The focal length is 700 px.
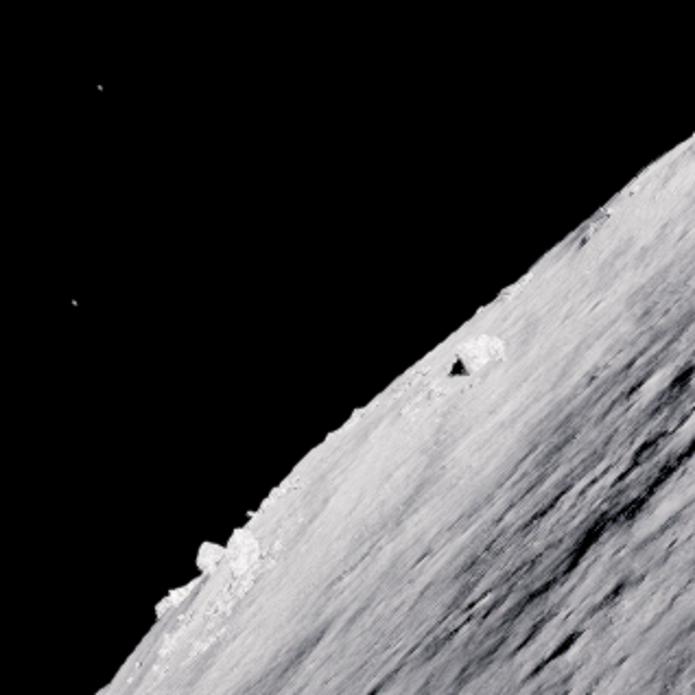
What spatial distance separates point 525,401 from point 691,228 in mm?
13662

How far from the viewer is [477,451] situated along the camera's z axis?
3674 centimetres

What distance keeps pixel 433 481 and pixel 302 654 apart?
12.6 meters

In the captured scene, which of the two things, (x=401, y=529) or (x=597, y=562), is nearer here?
(x=597, y=562)

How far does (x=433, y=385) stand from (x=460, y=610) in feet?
124

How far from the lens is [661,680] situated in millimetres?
9082

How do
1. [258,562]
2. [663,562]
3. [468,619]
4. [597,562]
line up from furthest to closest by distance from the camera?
[258,562] → [468,619] → [597,562] → [663,562]

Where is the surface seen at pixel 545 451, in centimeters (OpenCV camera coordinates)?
(721, 406, 2670)

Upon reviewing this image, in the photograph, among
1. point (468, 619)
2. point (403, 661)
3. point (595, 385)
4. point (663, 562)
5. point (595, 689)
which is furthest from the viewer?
point (595, 385)

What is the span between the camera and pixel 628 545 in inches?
540

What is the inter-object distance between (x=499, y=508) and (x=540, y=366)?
18.2 meters

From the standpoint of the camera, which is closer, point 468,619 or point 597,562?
point 597,562

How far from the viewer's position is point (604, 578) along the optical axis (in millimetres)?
13217

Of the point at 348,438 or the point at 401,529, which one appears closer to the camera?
the point at 401,529

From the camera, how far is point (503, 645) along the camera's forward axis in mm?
13957

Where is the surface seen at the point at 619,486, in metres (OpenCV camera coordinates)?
(6.35, 3.42, 17.12)

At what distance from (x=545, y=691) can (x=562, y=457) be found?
1350 centimetres

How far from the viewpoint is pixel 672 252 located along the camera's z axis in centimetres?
4056

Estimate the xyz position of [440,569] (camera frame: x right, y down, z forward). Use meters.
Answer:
(3.12, 7.76, 23.79)

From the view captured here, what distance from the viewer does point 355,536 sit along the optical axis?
41.2 metres

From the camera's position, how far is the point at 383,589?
28160mm

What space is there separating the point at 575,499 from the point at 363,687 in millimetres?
7771

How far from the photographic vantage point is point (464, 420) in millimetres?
44258
